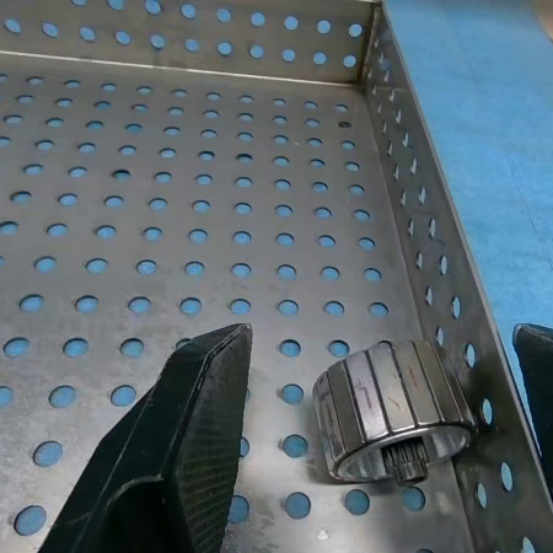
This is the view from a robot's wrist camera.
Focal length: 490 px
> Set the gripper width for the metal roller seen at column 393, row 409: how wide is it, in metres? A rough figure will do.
approximately 0.03 metres
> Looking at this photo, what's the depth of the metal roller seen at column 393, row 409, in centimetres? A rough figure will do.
approximately 10 centimetres
